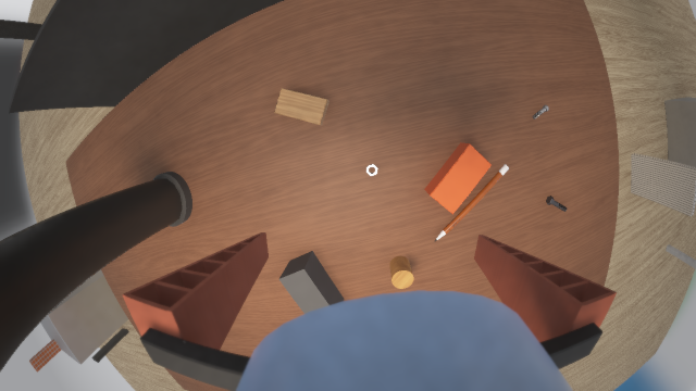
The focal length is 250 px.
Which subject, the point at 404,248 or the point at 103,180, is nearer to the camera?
the point at 404,248

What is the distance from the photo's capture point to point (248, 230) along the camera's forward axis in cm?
35.1

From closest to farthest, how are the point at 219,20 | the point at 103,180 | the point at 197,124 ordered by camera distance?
the point at 197,124 < the point at 103,180 < the point at 219,20

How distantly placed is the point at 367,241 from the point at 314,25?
11.78 inches

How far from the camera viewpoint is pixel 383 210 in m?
0.326

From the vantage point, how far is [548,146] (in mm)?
282

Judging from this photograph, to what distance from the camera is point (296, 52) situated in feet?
0.931

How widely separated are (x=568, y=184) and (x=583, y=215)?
8.0 cm

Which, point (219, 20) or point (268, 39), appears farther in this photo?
point (219, 20)

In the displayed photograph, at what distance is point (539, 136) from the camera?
11.06 inches

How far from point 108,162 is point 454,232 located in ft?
2.147

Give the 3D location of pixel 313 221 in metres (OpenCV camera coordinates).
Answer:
(-0.046, 0.035, 0.338)

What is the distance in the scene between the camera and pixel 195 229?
361 millimetres

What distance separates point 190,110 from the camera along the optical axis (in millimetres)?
312

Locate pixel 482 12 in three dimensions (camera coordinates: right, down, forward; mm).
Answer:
(184, -251, 246)

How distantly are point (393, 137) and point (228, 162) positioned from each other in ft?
0.745

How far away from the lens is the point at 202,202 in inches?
13.65

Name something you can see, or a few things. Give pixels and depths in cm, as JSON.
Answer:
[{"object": "pen", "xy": [473, 201], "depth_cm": 30.6}, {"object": "bolt", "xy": [541, 112], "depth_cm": 26.6}, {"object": "cylinder", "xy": [400, 273], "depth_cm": 30.4}, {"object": "block", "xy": [458, 177], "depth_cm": 27.5}]
